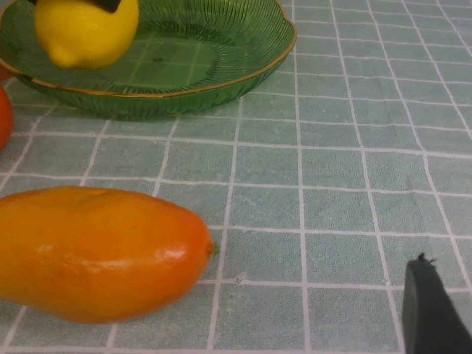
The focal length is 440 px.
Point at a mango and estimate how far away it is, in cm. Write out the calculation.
Position in the image: (86, 250)
Endpoints: (87, 322), (96, 188)
Span in the image = sqrt((96 - 87)**2 + (322 - 188)**2) = 134 px
Physical span ~ 6.2 cm
Distance from the camera = focal length * physical span / span in the image = 440 * 6.2 / 134 = 20.4 cm
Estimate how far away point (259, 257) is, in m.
0.258
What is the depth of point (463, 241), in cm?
28.0
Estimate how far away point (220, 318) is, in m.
0.228
